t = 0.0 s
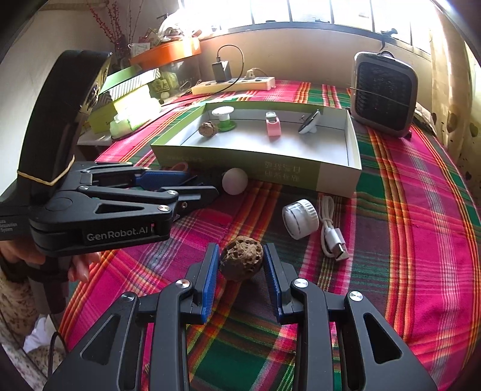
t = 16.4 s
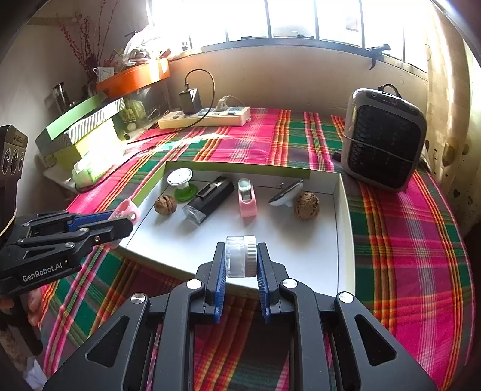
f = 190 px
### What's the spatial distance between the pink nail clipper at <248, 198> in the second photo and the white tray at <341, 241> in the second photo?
Measured in 3D, the distance from the pink nail clipper at <248, 198> in the second photo to the white tray at <341, 241> in the second photo is 4.3 inches.

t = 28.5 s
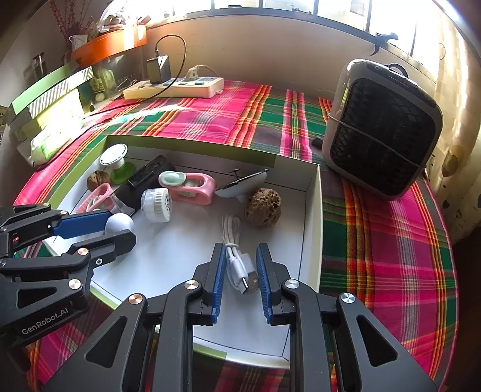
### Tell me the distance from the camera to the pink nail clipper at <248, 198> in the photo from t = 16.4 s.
The distance from the camera to the pink nail clipper at <248, 198> in the photo from t = 16.4 s is 8.1 inches.

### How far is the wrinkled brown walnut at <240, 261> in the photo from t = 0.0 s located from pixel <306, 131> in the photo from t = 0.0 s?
distance from the wrinkled brown walnut at <240, 261> in the photo from t = 0.0 s to pixel <306, 131> in the photo from t = 0.0 s is roughly 7.9 inches

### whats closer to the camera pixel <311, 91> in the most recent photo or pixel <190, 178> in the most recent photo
Of pixel <190, 178> in the most recent photo and pixel <311, 91> in the most recent photo, the one nearer the lens is pixel <190, 178> in the most recent photo.

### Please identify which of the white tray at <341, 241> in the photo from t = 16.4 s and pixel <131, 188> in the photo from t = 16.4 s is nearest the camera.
Out of the white tray at <341, 241> in the photo from t = 16.4 s and pixel <131, 188> in the photo from t = 16.4 s, closest to the camera is the white tray at <341, 241> in the photo from t = 16.4 s.

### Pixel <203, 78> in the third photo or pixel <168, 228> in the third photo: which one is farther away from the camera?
For pixel <203, 78> in the third photo versus pixel <168, 228> in the third photo, the deeper object is pixel <203, 78> in the third photo.

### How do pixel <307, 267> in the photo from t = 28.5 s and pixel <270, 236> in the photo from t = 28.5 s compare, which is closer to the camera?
Between pixel <270, 236> in the photo from t = 28.5 s and pixel <307, 267> in the photo from t = 28.5 s, the nearer to the camera turns out to be pixel <307, 267> in the photo from t = 28.5 s.

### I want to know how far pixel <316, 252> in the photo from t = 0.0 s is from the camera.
Relative to the camera, pixel <316, 252> in the photo from t = 0.0 s sits at a depth of 5.1 inches.

